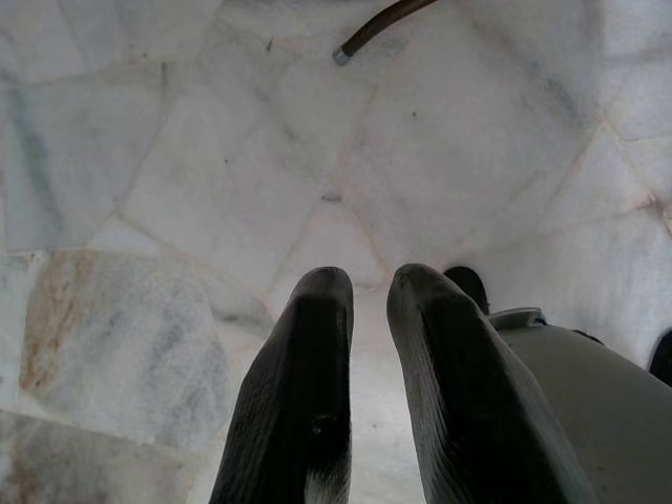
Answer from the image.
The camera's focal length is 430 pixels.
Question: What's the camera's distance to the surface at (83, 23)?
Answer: The camera is 84.7 centimeters from the surface at (83, 23).

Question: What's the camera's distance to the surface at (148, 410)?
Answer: The camera is 76.3 centimeters from the surface at (148, 410).

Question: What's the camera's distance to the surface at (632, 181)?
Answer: The camera is 61.9 centimeters from the surface at (632, 181).

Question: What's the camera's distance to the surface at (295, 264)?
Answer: The camera is 70.6 centimeters from the surface at (295, 264).

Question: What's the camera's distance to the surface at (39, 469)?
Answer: The camera is 81.8 centimeters from the surface at (39, 469).

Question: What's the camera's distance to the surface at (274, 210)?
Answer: The camera is 71.5 centimeters from the surface at (274, 210).

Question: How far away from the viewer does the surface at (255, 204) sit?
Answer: Close to 72.3 centimeters.

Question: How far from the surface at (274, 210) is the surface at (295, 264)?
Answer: About 9.6 centimeters apart.

